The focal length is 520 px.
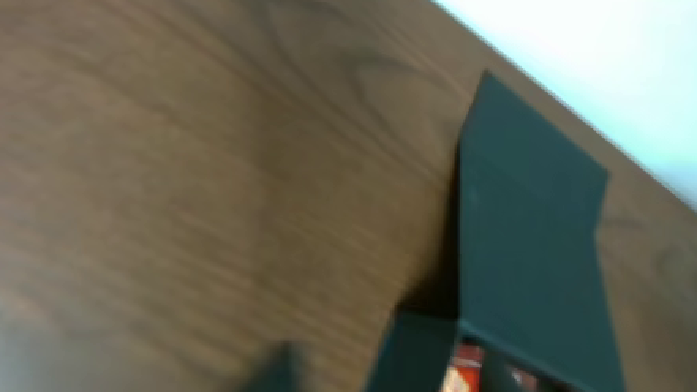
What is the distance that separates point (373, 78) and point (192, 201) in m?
0.175

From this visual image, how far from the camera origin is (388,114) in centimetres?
42.4

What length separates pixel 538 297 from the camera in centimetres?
40.7

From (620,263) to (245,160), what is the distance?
1.395 ft

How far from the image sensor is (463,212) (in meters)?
0.401

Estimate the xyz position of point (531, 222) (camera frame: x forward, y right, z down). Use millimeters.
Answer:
(456, 166, 24)

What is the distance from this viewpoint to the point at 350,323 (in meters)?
0.392

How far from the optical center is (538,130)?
1.646 ft

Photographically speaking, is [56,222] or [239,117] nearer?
[56,222]

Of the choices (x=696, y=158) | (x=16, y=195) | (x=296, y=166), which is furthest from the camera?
(x=696, y=158)

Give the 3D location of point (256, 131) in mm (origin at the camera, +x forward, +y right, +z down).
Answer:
(371, -65, -46)

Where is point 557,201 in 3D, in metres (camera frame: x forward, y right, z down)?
(0.500, 0.209, 0.005)

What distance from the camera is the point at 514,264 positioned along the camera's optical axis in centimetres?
40.9

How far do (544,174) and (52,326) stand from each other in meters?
0.422

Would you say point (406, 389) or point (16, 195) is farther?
point (406, 389)

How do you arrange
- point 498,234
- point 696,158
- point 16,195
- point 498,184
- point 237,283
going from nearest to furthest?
1. point 16,195
2. point 237,283
3. point 498,234
4. point 498,184
5. point 696,158

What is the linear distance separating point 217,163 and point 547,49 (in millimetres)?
328

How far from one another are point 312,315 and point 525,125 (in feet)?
0.914

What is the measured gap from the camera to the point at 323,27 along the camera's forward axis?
40.2cm

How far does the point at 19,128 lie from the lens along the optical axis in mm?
306

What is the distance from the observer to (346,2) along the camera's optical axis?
414mm

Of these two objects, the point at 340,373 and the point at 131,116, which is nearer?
the point at 131,116

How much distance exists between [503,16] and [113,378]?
419 mm
